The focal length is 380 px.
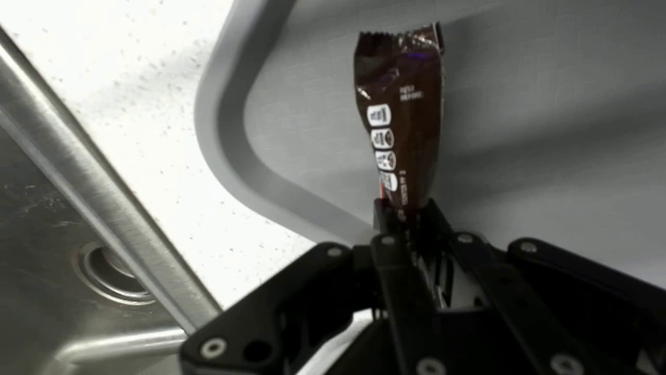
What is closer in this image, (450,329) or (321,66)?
(450,329)

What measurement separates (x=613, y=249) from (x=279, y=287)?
0.717 ft

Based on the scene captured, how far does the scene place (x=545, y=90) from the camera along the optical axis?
176 millimetres

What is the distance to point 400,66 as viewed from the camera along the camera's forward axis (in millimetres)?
121

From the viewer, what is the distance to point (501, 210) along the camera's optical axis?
0.217 m

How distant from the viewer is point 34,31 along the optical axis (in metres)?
0.180

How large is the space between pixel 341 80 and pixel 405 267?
104mm

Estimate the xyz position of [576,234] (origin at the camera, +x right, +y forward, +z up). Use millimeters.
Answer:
(141, 222, -30)

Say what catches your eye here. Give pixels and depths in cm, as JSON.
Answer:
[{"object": "brown-wrapped snack bar", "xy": [411, 114], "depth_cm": 12.6}, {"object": "gray tray", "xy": [312, 130], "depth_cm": 19.6}]

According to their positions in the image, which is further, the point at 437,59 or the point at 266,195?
the point at 266,195

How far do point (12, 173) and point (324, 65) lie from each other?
0.393 metres

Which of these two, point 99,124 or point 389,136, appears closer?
point 389,136

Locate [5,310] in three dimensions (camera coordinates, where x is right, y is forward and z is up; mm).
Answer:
(-451, 519, -174)

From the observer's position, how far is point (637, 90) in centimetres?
17.3

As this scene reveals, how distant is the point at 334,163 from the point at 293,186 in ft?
0.092

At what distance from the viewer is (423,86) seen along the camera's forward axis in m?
0.122

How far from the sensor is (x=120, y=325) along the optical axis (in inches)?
20.84

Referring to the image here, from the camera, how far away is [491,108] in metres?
0.183
